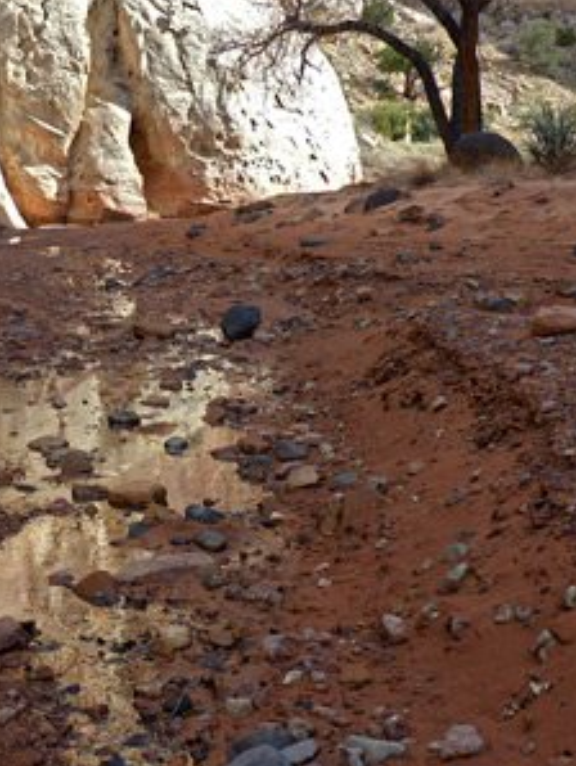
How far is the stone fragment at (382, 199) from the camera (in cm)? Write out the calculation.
Edges: (362, 208), (403, 194)
Actual size ≈ 40.1 cm
Size in pixels = √((403 - 362)² + (208 - 194)²) = 43 px
Focal length ≈ 1040 px
Depth = focal length · actual size / size in pixels = 1040 · 40.1 / 43 = 969.9 cm
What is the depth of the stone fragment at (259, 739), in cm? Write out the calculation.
Edges: (228, 750), (294, 737)
Actual size ≈ 15.5 cm
Size in pixels = √((294 - 228)² + (750 - 737)²) = 67 px
Depth = focal length · actual size / size in pixels = 1040 · 15.5 / 67 = 240.6 cm
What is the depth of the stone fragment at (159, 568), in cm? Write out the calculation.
Edges: (115, 574), (213, 562)
Actual size ≈ 32.7 cm
Size in pixels = √((213 - 115)² + (574 - 562)²) = 99 px
Depth = focal length · actual size / size in pixels = 1040 · 32.7 / 99 = 343.5 cm
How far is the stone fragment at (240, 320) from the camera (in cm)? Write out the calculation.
Edges: (220, 322), (261, 322)
Actual size ≈ 25.6 cm
Size in pixels = 261 - 220 = 41 px
Depth = focal length · actual size / size in pixels = 1040 · 25.6 / 41 = 649.4 cm
